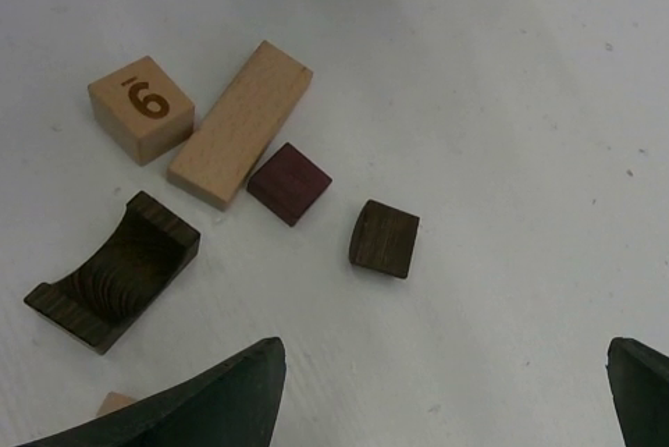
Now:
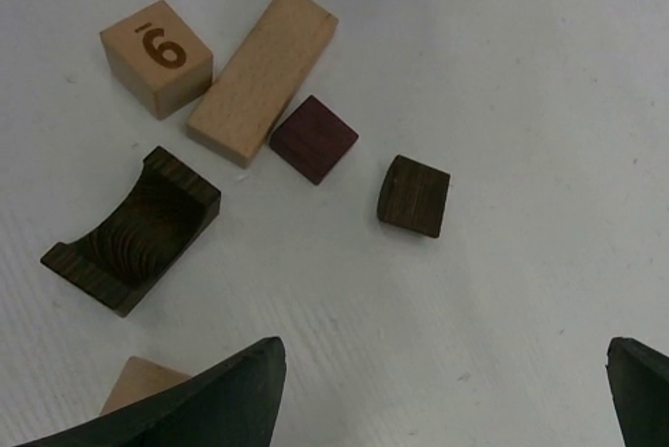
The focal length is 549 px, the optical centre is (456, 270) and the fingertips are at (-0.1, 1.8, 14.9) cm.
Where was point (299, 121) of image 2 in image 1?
[275, 167]
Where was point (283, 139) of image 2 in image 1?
[259, 184]
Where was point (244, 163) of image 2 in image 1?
[222, 206]
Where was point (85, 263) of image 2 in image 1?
[67, 302]
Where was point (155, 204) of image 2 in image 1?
[136, 246]
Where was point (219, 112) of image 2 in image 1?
[199, 158]
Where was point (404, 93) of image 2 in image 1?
[374, 141]
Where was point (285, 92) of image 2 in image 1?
[263, 139]
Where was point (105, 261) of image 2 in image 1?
[86, 300]
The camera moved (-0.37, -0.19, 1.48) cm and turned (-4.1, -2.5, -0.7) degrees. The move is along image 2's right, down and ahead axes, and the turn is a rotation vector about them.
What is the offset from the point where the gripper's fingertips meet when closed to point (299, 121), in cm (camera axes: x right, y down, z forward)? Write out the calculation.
Match in image 1: (275, 167)
Lens distortion: small
Corrected for the turn = (275, 167) rotated by (4.1, 2.5, 0.7) degrees = (300, 125)
Shift in y = 125 - 121 = 4 px, too small to triangulate
Depth ≈ 24.8 cm
Right of the camera = (x - centre x) × depth / focal length = (299 - 456) × 24.8 / 549 = -7.1 cm
Down from the camera = (y - centre y) × depth / focal length = (121 - 270) × 24.8 / 549 = -6.7 cm
Offset = (right, down, depth) - fingertips = (-7.1, -6.7, 24.8) - (-0.1, 1.8, 14.9) = (-7.0, -8.5, 9.9) cm
Would closing now pinch that exact spot? no
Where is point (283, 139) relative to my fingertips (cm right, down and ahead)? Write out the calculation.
Match in image 1: (259, 184)
Lens distortion: small
Corrected for the turn = (259, 184) rotated by (4.1, 2.5, 0.7) degrees = (284, 143)
Shift in y = 143 - 139 = 4 px, too small to triangulate
Depth ≈ 24.4 cm
Right of the camera = (x - centre x) × depth / focal length = (283 - 456) × 24.4 / 549 = -7.7 cm
Down from the camera = (y - centre y) × depth / focal length = (139 - 270) × 24.4 / 549 = -5.8 cm
Offset = (right, down, depth) - fingertips = (-7.7, -5.8, 24.4) - (-0.1, 1.8, 14.9) = (-7.6, -7.6, 9.5) cm
Would closing now pinch that exact spot? no
